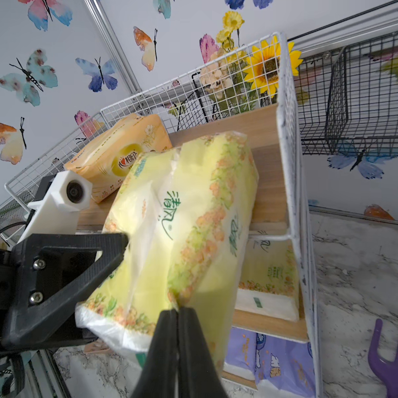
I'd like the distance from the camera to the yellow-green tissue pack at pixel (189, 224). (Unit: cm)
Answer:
~11.8 centimetres.
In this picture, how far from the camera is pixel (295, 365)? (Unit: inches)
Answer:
~15.4 inches.
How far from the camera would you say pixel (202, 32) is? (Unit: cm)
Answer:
~54.7 centimetres.
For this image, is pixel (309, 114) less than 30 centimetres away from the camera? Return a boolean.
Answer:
False
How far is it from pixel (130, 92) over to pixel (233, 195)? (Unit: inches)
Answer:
~30.7 inches.
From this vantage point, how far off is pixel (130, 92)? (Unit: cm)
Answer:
~77.4 centimetres.
